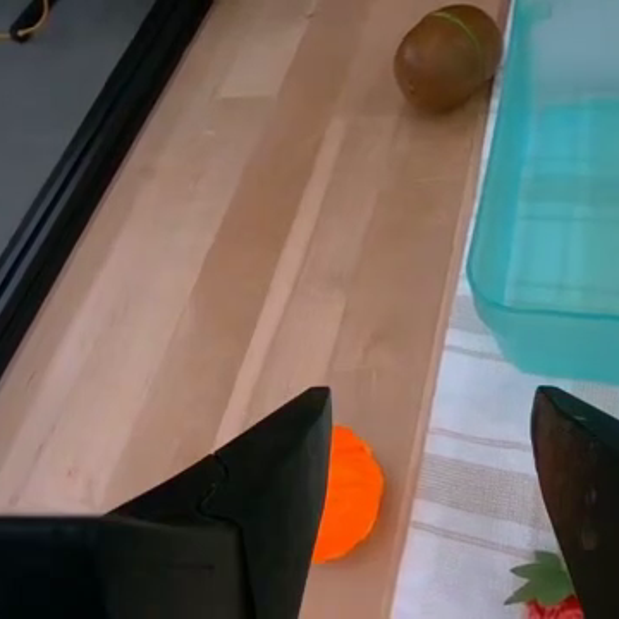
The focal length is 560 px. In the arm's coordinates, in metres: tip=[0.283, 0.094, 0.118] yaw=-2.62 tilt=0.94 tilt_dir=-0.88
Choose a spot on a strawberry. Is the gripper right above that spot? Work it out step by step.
Strawberry: pixel (545, 594)
Where the gripper would land: (485, 536)
Offset right in the image: about 0.019 m
Offset up in the image: about -0.020 m
Image right, in the arm's axes = (cos(yaw), sin(yaw)) = (cos(-2.62), sin(-2.62)) = (-0.867, -0.498)
Image up, in the arm's axes = (-sin(yaw), cos(yaw)) = (0.498, -0.867)
Move = offset right * image right + offset up * image up = 0.019 * (-0.867, -0.498) + (-0.020) * (0.498, -0.867) = (-0.026, 0.008) m
New position = tip + move = (0.283, 0.094) + (-0.026, 0.008) = (0.257, 0.102) m
Length of the move = sqrt((-0.026)^2 + 0.008^2) = 0.027 m
Lined up (within 0.02 m)? 0.027 >= 0.02, so no
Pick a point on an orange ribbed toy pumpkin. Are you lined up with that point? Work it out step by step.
Orange ribbed toy pumpkin: pixel (355, 480)
Where the gripper would land: (485, 536)
Offset right in the image: about -0.045 m
Offset up in the image: about 0.016 m
Image right, in the arm's axes = (cos(yaw), sin(yaw)) = (cos(-2.62), sin(-2.62)) = (-0.867, -0.498)
Image up, in the arm's axes = (-sin(yaw), cos(yaw)) = (0.498, -0.867)
Move = offset right * image right + offset up * image up = -0.045 * (-0.867, -0.498) + 0.016 * (0.498, -0.867) = (0.047, 0.009) m
New position = tip + move = (0.283, 0.094) + (0.047, 0.009) = (0.330, 0.103) m
Length of the move = sqrt(0.047^2 + 0.009^2) = 0.048 m
Lined up (within 0.02 m)? 0.048 >= 0.02, so no
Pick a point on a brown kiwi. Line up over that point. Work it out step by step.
Brown kiwi: pixel (451, 49)
Where the gripper would land: (485, 536)
Offset right in the image: about 0.008 m (measured in the arm's xy plane; from this camera angle, the point appears left of the landing spot)
Offset up in the image: about 0.241 m
Image right, in the arm's axes = (cos(yaw), sin(yaw)) = (cos(-2.62), sin(-2.62)) = (-0.867, -0.498)
Image up, in the arm's axes = (-sin(yaw), cos(yaw)) = (0.498, -0.867)
Move = offset right * image right + offset up * image up = 0.008 * (-0.867, -0.498) + 0.241 * (0.498, -0.867) = (0.113, -0.213) m
New position = tip + move = (0.283, 0.094) + (0.113, -0.213) = (0.396, -0.119) m
Length of the move = sqrt(0.113^2 + (-0.213)^2) = 0.241 m
Lined up before the move (within 0.02 m)? 0.241 >= 0.02, so no
